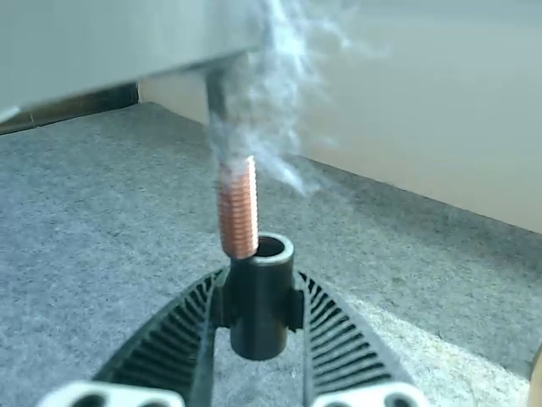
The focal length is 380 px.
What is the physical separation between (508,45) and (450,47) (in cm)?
5.6

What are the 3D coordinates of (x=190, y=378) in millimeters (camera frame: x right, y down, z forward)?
(-19, 36, 79)

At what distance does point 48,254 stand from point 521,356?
405 millimetres

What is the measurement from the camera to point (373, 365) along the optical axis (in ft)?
0.270

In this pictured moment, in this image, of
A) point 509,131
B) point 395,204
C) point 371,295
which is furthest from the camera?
point 395,204

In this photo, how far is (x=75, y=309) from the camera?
299 millimetres

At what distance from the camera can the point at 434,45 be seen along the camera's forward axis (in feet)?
1.372

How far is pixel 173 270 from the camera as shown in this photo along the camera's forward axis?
0.342 m

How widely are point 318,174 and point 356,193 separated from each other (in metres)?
0.068

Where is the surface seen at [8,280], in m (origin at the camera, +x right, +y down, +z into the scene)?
(-0.230, 0.065, 0.323)

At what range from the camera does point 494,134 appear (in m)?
0.418

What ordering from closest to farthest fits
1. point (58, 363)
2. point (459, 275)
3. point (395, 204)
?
point (58, 363) → point (459, 275) → point (395, 204)

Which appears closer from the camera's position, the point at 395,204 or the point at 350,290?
the point at 350,290

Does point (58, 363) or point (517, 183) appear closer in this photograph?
point (58, 363)

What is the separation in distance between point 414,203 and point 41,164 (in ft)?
1.616

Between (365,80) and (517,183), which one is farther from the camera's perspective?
(365,80)

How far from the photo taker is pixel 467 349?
28.5 cm

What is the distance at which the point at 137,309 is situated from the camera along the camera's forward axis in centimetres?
30.2

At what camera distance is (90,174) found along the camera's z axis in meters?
0.497

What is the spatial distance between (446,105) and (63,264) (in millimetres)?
427

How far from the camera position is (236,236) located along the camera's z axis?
10.4 cm

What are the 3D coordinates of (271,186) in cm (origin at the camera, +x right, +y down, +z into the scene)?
(-1.2, -2.3, 49.2)

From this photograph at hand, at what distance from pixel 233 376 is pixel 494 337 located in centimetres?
20.2
